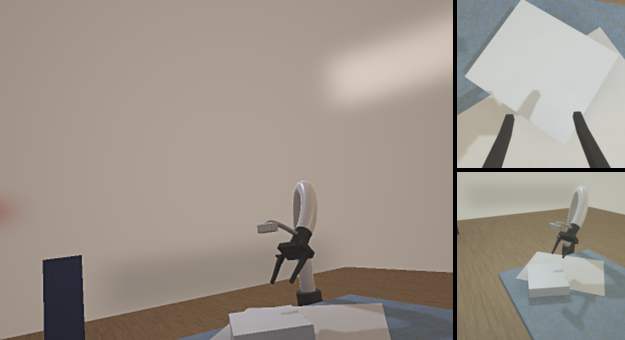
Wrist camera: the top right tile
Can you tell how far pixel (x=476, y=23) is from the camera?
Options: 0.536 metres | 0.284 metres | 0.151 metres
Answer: 0.284 metres
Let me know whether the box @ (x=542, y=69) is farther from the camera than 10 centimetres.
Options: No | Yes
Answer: Yes
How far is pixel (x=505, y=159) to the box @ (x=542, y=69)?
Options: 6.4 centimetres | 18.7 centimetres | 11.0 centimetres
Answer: 18.7 centimetres
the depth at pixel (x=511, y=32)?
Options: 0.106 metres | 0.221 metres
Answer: 0.221 metres
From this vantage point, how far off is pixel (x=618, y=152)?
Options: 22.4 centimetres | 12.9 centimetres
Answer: 22.4 centimetres
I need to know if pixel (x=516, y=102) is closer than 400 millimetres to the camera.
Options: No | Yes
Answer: Yes
